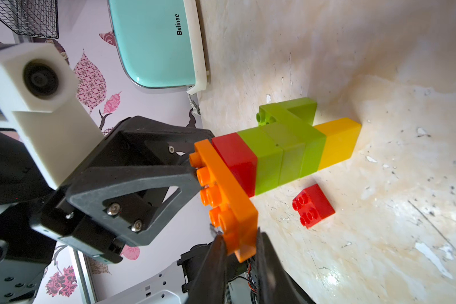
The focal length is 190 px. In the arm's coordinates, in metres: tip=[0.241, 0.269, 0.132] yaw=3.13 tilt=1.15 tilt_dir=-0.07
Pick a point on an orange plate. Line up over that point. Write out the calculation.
Orange plate: at (234, 214)
Where the gripper would land: (393, 181)
Gap right in the picture ~ 0.000 m
Gap up in the picture ~ 0.018 m, ignoring height (the point only appears below the landing spot because of the viewpoint)
Picture right, in the arm's axes = (cos(yaw), sin(yaw)) = (cos(3.13), sin(3.13)) = (-1.000, 0.012)
Picture up, in the arm's axes = (-sin(yaw), cos(yaw)) = (-0.012, -1.000)
Move = gap right * picture right + gap up * picture up = 0.000 * (-1.000, 0.012) + 0.018 * (-0.012, -1.000) = (0.000, -0.018) m
Goal = tip + move = (0.241, 0.269) + (0.000, -0.018) = (0.241, 0.251) m
Length of the move = sqrt(0.000**2 + (-0.018)**2) = 0.018 m
Lined up already (within 0.02 m)? 0.018 < 0.02, so yes
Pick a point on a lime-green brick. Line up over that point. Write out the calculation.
Lime-green brick: at (269, 153)
Where the gripper would land: (393, 181)
Gap right in the picture ~ -0.032 m
Gap up in the picture ~ 0.025 m
Picture right, in the arm's axes = (cos(yaw), sin(yaw)) = (cos(3.13), sin(3.13)) = (-1.000, 0.012)
Picture up, in the arm's axes = (-sin(yaw), cos(yaw)) = (-0.012, -1.000)
Move = gap right * picture right + gap up * picture up = -0.032 * (-1.000, 0.012) + 0.025 * (-0.012, -1.000) = (0.032, -0.025) m
Goal = tip + move = (0.241, 0.269) + (0.032, -0.025) = (0.273, 0.244) m
Length of the move = sqrt(0.032**2 + (-0.025)**2) = 0.041 m
Lined up already (within 0.02 m)? 0.041 >= 0.02, so no
